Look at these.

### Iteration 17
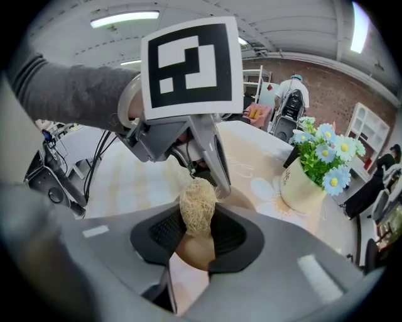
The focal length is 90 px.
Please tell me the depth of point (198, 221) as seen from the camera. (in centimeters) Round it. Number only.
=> 7
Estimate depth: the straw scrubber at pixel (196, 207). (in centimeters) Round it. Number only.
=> 7
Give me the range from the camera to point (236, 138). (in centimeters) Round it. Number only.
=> 39

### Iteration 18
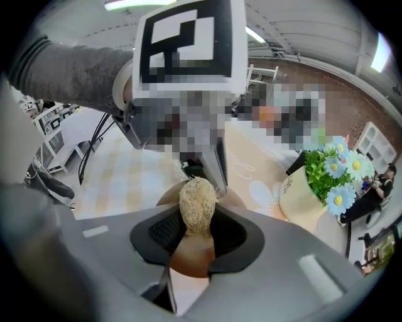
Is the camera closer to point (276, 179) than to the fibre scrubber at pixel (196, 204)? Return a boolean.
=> False
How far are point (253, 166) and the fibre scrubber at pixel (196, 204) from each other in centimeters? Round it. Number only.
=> 23
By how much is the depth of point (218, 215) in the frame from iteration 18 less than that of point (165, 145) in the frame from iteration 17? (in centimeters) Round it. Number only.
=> 2
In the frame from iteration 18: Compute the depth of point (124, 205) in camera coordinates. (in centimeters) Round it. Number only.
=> 13

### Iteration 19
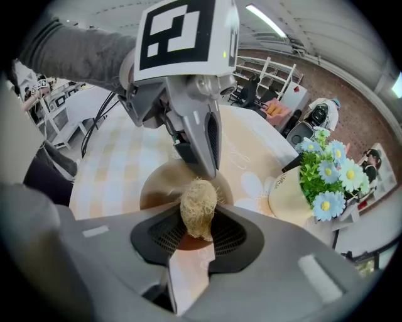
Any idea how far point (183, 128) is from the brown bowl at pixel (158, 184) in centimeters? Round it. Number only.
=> 9
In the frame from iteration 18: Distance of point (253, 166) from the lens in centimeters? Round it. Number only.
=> 24
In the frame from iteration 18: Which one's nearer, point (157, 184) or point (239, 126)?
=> point (157, 184)
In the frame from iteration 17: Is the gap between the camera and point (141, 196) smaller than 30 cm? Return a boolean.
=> True
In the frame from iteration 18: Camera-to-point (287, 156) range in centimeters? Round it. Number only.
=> 31
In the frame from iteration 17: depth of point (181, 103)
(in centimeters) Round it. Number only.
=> 6
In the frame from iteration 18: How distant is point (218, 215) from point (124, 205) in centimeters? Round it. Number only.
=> 17
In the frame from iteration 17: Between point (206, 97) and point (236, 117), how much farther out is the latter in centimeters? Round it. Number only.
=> 198
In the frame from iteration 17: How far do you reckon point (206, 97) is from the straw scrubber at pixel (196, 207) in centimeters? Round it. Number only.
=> 8
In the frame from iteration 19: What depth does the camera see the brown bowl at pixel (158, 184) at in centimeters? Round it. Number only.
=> 12
